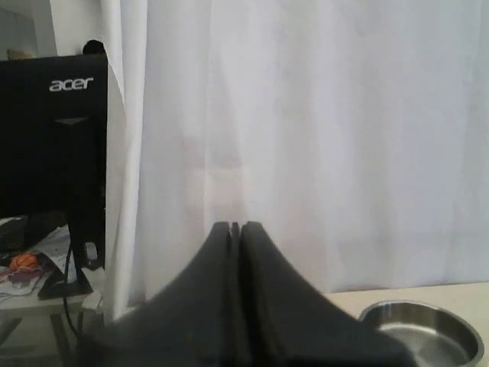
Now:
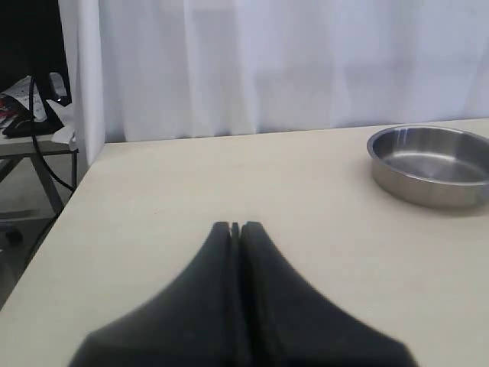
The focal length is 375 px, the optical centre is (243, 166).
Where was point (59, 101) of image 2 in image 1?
[89, 265]
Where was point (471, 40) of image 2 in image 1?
[437, 219]
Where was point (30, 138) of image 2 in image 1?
[61, 300]
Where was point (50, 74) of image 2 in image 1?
[86, 244]
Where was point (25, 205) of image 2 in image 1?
[30, 342]
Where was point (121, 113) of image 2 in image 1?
[145, 281]
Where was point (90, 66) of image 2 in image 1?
[125, 246]
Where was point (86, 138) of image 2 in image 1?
[114, 307]
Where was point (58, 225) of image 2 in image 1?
out of view
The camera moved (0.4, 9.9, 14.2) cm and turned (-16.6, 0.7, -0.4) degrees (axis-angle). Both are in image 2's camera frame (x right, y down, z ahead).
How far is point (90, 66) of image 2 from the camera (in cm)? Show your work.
Match in image 1: (125, 246)
Lens distortion: small
With the camera's turn undone = (125, 246) rotated by (16.6, -0.7, 0.4) degrees = (122, 135)
Disparity in y = 135 − 66 = 69 px
Pixels from centre = 135 − 166 = -31 px
Depth = (focal length × move down − pixels from centre × move ahead) / disparity = (375 × 9.9 − (-31) × 14.2) / 69 = (3712.5 − (-440.2)) / 69 = 4152.7 / 69 = 60.2 cm
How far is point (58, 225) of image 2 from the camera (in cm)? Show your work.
Match in image 1: out of view, so can't triangulate
Estimated depth ≈ 47.7 cm
